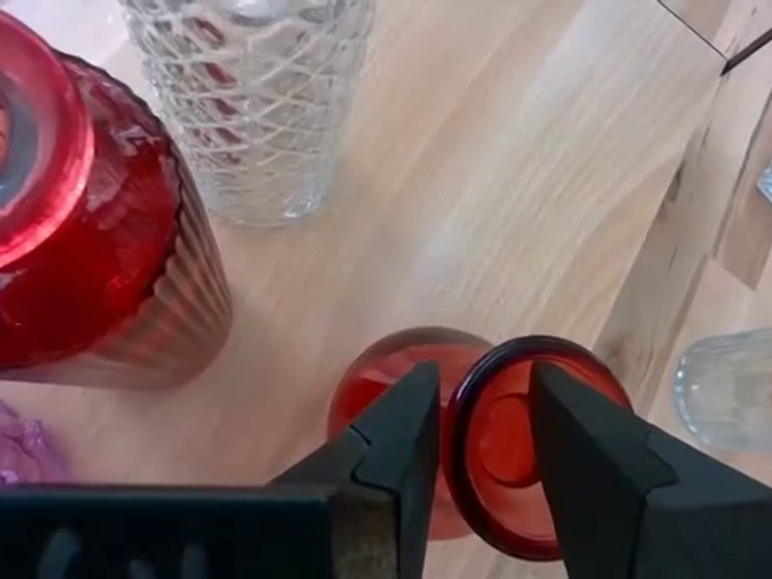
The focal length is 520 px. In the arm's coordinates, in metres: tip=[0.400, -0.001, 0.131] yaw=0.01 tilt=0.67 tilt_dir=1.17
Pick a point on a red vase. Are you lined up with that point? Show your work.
Red vase: pixel (78, 296)
Going straight down, the gripper lands at: (492, 384)
Gap right in the picture ≈ -0.070 m
Gap up in the picture ≈ 0.008 m
Picture right, in the arm's axes = (cos(yaw), sin(yaw)) = (cos(0.01), sin(0.01)) = (1.000, 0.010)
Picture up, in the arm's axes = (-sin(yaw), cos(yaw)) = (-0.010, 1.000)
Move = gap right × picture right + gap up × picture up = -0.070 × (1.000, 0.010) + 0.008 × (-0.010, 1.000) = (-0.070, 0.007) m
Goal = tip + move = (0.400, -0.001) + (-0.070, 0.007) = (0.330, 0.006) m
Length of the move = √((-0.070)² + 0.007²) = 0.070 m
Lined up (within 0.02 m)? 0.070 ≥ 0.02, so no
